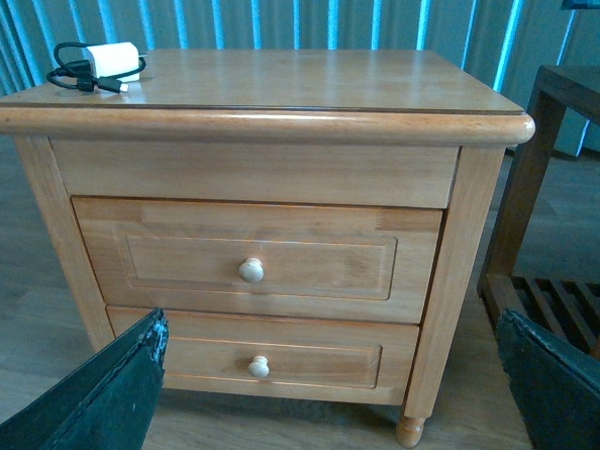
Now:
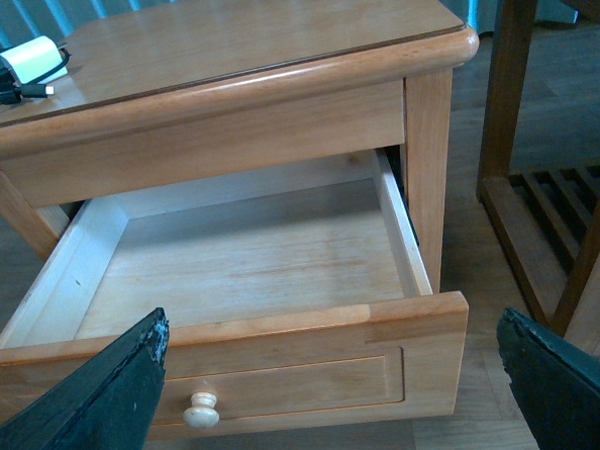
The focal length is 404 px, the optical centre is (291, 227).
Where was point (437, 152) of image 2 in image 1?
[475, 223]
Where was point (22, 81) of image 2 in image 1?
[100, 74]
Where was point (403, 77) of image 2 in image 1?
[460, 145]
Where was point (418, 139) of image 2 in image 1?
[460, 207]
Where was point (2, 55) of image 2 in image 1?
[88, 48]
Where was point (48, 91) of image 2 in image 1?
[122, 88]
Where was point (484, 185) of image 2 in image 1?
[487, 280]
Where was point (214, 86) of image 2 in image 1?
[286, 114]
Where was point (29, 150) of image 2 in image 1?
[90, 135]
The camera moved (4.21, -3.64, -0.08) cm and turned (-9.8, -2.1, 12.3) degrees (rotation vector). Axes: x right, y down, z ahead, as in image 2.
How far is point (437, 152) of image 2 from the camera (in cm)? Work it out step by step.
In image 1: (475, 223)
Lens distortion: small
With the camera's turn undone = (475, 223) rotated by (9.8, 2.1, -12.3) degrees = (485, 110)
Parallax in x = 485 - 437 = 48 px
Pixels from centre = 485 - 291 = 194 px
Depth = (focal length * move right - pixels from centre * move ahead) / parallax = (404 * 4.21 - 194 * (-0.08)) / 48 = (1700.84 - (-15.52)) / 48 = 1716.36 / 48 = 35.8 cm
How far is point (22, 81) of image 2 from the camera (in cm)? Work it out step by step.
In image 1: (100, 74)
Lens distortion: small
With the camera's turn undone = (100, 74) rotated by (9.8, 2.1, -12.3) degrees = (67, 40)
Parallax in x = 67 - 22 = 45 px
Pixels from centre = 67 - 291 = -224 px
Depth = (focal length * move right - pixels from centre * move ahead) / parallax = (404 * 4.21 - (-224) * (-0.08)) / 45 = (1700.84 - 17.92) / 45 = 1682.92 / 45 = 37.4 cm
